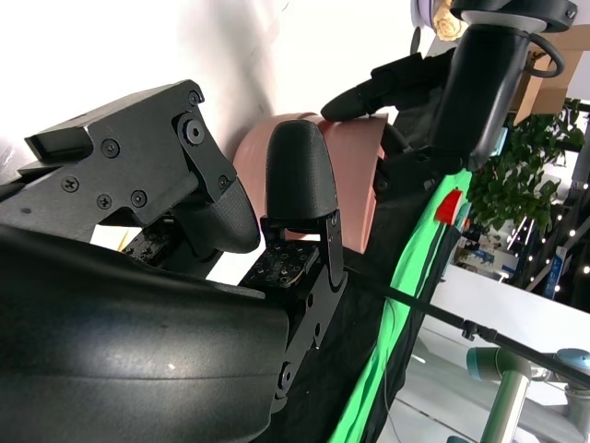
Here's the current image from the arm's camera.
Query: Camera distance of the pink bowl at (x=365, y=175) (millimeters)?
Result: 281 mm
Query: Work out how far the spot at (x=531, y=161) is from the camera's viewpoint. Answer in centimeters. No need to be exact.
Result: 283 cm
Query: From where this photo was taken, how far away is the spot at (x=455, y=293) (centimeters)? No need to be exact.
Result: 183 cm
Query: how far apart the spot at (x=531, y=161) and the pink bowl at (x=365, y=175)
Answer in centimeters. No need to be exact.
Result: 314 cm
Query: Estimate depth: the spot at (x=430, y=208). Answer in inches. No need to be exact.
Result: 35 in
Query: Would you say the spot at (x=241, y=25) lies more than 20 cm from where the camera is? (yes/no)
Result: yes
